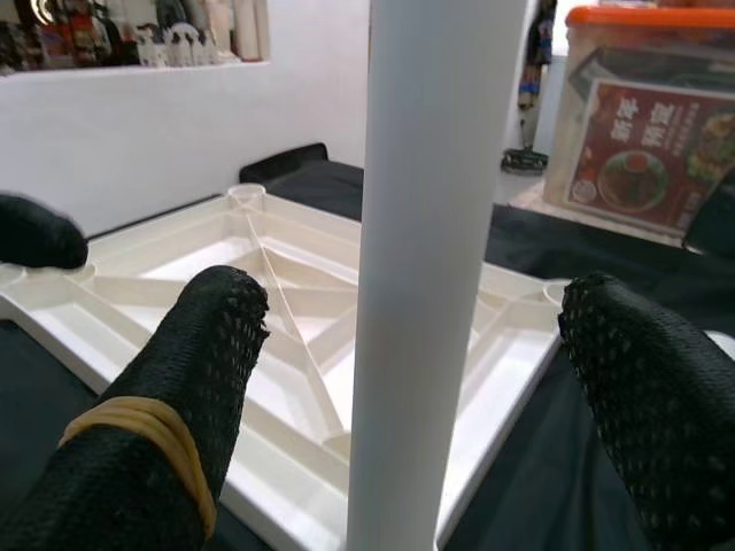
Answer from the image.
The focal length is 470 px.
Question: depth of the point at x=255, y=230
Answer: Roughly 583 mm.

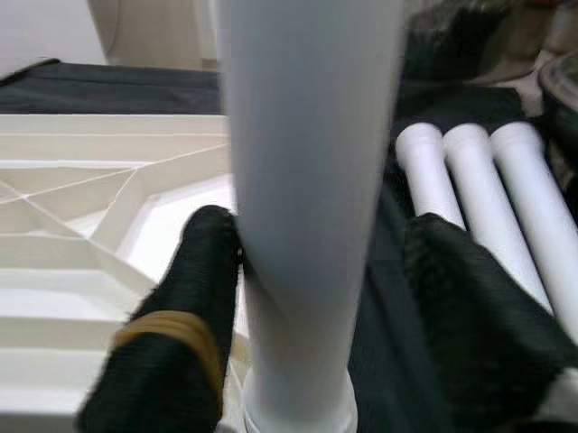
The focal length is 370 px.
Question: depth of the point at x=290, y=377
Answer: Roughly 101 mm.

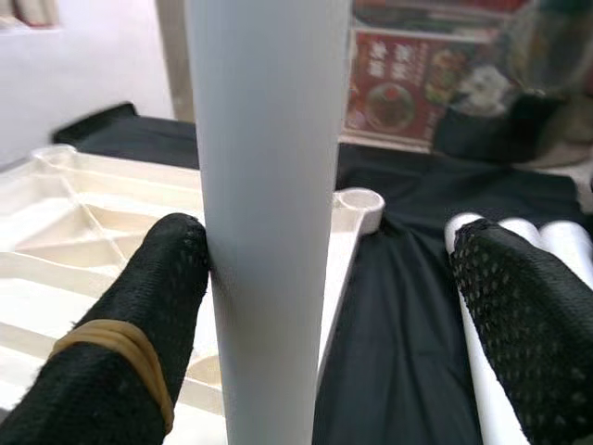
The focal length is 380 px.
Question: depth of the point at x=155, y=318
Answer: Roughly 63 mm.

